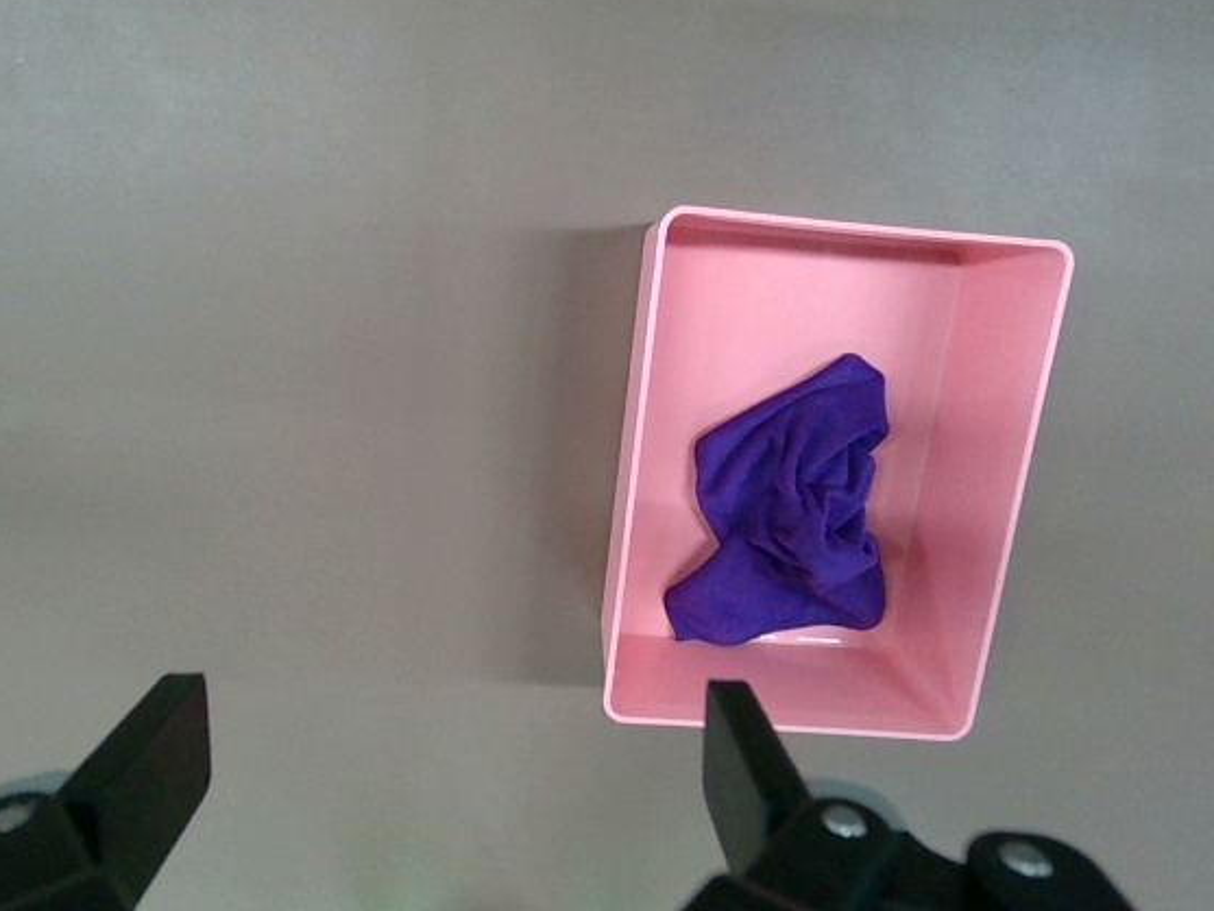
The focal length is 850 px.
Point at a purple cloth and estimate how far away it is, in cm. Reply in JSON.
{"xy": [785, 474], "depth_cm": 57.4}
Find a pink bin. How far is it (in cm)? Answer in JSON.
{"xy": [750, 299], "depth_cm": 57.9}
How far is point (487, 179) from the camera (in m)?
0.559
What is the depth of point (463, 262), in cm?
57.0
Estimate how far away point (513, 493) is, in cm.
60.5
